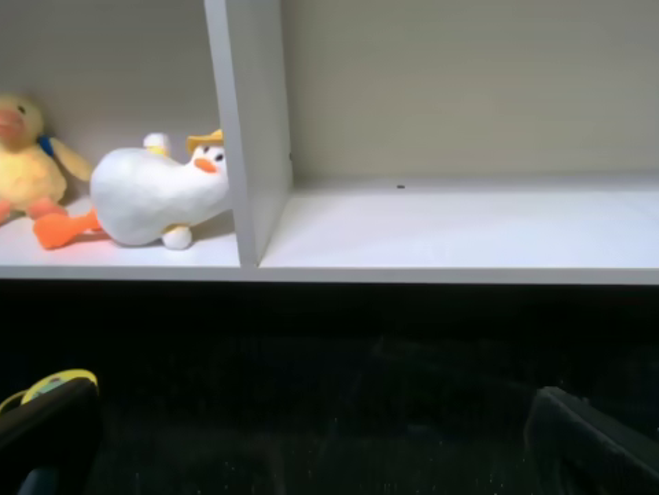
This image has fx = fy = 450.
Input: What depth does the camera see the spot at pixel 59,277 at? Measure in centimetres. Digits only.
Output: 32.3
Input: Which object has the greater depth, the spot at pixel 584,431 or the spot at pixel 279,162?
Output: spot at pixel 279,162
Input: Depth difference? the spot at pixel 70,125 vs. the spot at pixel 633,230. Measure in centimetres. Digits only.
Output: 9.5
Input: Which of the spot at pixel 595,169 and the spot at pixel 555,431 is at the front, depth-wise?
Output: spot at pixel 555,431
